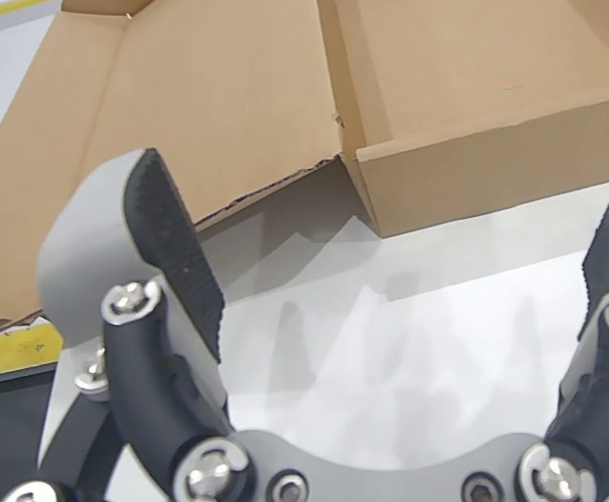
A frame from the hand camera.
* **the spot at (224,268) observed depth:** 0.269 m.
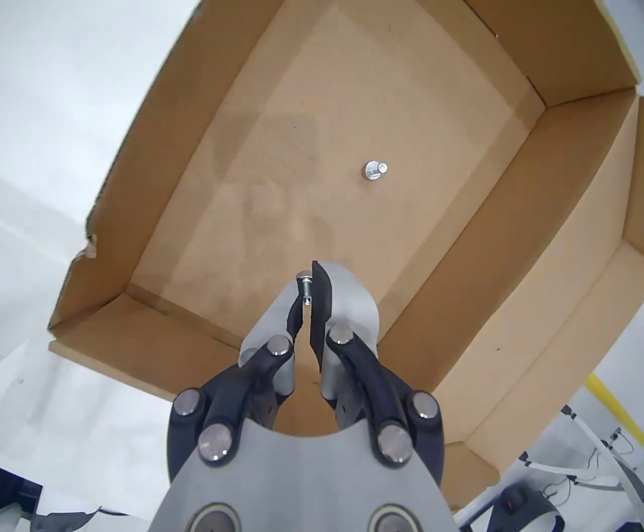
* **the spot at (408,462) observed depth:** 0.054 m.
